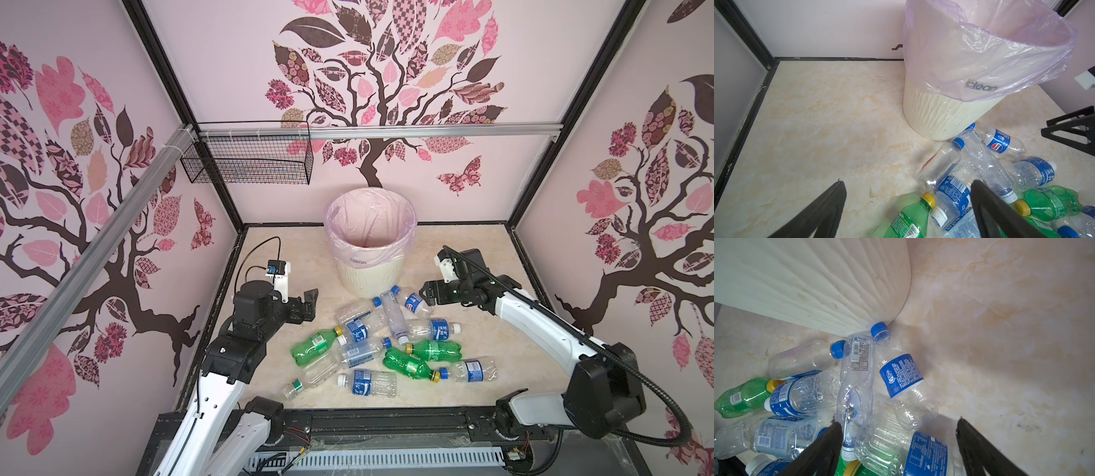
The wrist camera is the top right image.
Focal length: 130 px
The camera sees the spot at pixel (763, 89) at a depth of 441 millimetres.
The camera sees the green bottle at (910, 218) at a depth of 248 millimetres.
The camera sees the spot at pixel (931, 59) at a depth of 197 millimetres.
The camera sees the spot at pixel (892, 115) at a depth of 427 millimetres.
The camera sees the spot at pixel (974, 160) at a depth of 344 millimetres.
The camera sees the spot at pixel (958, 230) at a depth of 250 millimetres.
